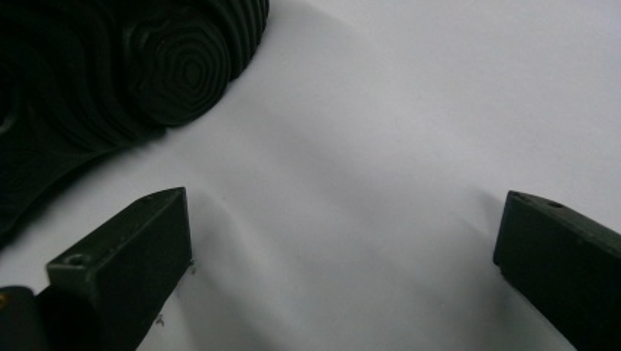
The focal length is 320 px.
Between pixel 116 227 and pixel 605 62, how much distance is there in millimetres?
186

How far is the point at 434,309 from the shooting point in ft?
0.330

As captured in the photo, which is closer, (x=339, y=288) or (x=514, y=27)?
(x=339, y=288)

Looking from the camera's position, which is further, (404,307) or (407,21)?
(407,21)

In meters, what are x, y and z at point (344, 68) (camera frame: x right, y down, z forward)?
(0.015, -0.048, 0.141)

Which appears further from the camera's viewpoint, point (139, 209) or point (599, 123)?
point (599, 123)

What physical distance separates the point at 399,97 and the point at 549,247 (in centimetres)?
8.0

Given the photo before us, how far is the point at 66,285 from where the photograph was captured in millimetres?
55

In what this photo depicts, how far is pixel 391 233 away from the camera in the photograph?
11.0cm

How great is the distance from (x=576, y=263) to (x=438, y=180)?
5.6cm

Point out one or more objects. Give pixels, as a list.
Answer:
- ribbed sole (110, 81)

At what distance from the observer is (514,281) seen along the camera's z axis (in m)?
0.079

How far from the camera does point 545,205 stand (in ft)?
0.241

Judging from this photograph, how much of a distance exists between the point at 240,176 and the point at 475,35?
120mm

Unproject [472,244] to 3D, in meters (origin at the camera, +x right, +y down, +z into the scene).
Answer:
(0.055, 0.024, 0.108)

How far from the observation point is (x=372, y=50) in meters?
0.144

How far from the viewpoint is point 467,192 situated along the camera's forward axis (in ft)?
0.373

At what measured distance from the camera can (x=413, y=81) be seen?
0.438 ft
